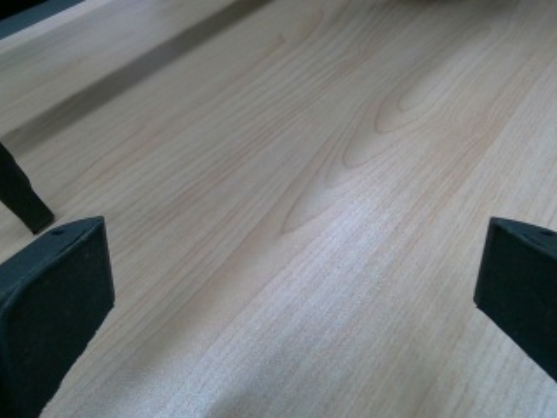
farther item, the spot at pixel column 143, row 310 vs the spot at pixel column 134, row 251: The spot at pixel column 134, row 251.
the spot at pixel column 430, row 356 ↔ the spot at pixel column 134, row 251 distance: 0.119 m.
the spot at pixel column 115, row 37 z distance from camera: 0.347 m.
the spot at pixel column 430, row 356 depth (from camera): 0.115 m.
nearer to lens (the spot at pixel column 517, row 39 / the spot at pixel column 545, row 357): The spot at pixel column 545, row 357.
the spot at pixel column 100, row 96 distance from lens: 0.267 m.
